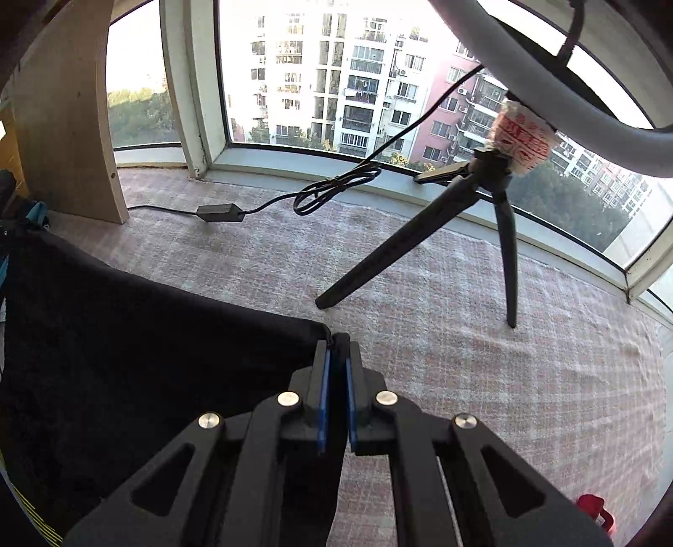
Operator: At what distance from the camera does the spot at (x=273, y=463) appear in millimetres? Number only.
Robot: 47
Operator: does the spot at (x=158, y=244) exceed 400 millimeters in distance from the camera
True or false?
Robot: False
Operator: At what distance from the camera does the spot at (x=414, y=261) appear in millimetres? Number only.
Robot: 276
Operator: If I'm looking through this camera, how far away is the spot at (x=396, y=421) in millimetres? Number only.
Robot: 62
